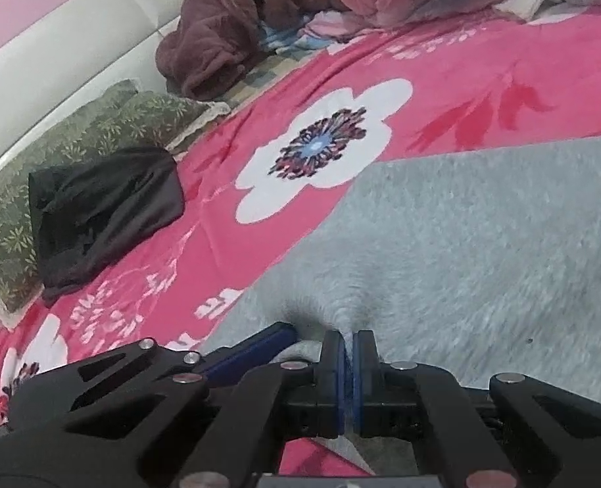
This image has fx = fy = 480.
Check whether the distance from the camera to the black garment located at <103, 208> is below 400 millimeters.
No.
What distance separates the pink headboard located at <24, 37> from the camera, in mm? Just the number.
898
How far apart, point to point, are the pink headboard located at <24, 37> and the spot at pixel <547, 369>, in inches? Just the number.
45.1
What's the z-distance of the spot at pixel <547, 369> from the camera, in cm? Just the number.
16.7
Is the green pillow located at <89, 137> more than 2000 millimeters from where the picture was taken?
No.
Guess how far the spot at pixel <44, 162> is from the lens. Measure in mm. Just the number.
734
